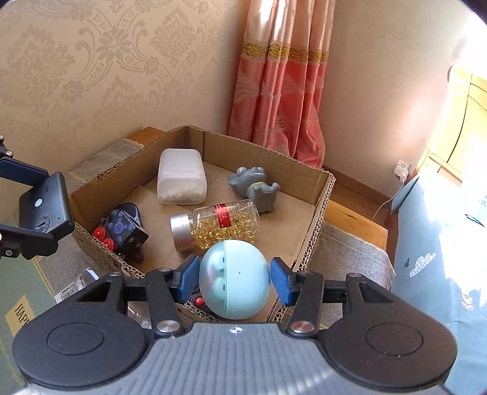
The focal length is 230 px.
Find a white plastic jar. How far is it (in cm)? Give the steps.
Position in the image: (181, 176)
Endpoints: (157, 176), (205, 176)
Span in pixels = 205 − 157 = 48 px
True span ≈ 6.2 cm
Depth = focal length × true span / span in pixels = 230 × 6.2 / 48 = 29.7 cm
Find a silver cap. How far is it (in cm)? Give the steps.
Position in the image: (181, 232)
Endpoints: (178, 215), (185, 250)
Span in pixels = √((185 − 178)² + (250 − 215)²) = 36 px
True span ≈ 3.7 cm
Depth = focal length × true span / span in pixels = 230 × 3.7 / 36 = 23.6 cm
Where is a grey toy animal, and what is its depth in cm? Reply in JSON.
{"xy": [254, 185], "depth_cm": 28.1}
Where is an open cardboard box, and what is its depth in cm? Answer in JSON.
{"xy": [262, 150], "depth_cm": 32.2}
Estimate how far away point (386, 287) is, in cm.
26.4
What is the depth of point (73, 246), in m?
0.248
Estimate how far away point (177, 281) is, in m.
0.097
